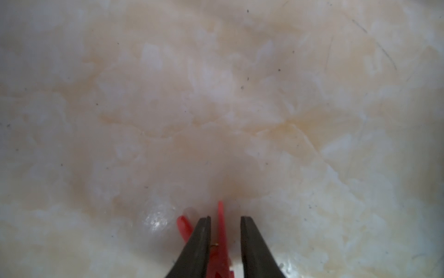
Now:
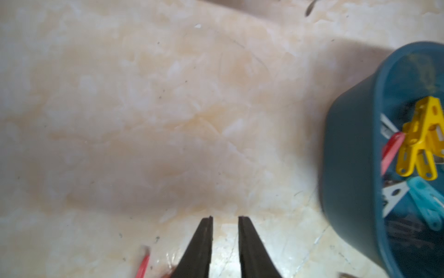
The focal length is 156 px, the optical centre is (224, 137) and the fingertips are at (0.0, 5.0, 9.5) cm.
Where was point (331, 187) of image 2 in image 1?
out of view
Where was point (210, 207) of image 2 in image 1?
[292, 250]
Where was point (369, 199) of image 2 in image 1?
out of view
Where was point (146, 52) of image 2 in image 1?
[230, 21]
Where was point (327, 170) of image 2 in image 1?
out of view
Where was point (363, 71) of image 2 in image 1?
out of view
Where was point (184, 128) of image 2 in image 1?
[270, 135]
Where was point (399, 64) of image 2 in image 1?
out of view
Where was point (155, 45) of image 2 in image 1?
[243, 14]
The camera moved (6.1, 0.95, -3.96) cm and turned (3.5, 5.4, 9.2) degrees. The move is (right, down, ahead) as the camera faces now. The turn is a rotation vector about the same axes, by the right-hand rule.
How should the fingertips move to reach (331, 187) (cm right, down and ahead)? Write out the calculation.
In image 1: out of view, so can't triangulate
Depth by eye ~ 14.0 cm
Right of the camera ~ 9.6 cm
Down from the camera ~ 4.3 cm
Offset = (right, down, depth) - fingertips = (9.6, 4.3, 14.0) - (0.0, 5.0, 9.5) = (9.6, -0.7, 4.5) cm
Between the fingers? no
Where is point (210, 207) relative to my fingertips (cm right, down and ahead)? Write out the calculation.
In image 1: (292, 250)
Lens distortion: small
Without the rotation = (292, 250) rotated by (-3.5, -5.4, -9.2) degrees = (295, 249)
Shift in x = 295 - 210 = 85 px
Pixels from centre = 295 - 224 = 71 px
Depth = (focal length * move right - pixels from centre * move ahead) / shift = (156 * 6.1 - 71 * (-3.96)) / 85 = (951.6 - (-281.16)) / 85 = 1232.76 / 85 = 14.5 cm
Right of the camera ~ -1.3 cm
Down from the camera ~ 6.1 cm
Offset = (right, down, depth) - fingertips = (-1.3, 6.1, 14.5) - (0.0, 5.0, 9.5) = (-1.3, 1.1, 5.0) cm
Between the fingers? no
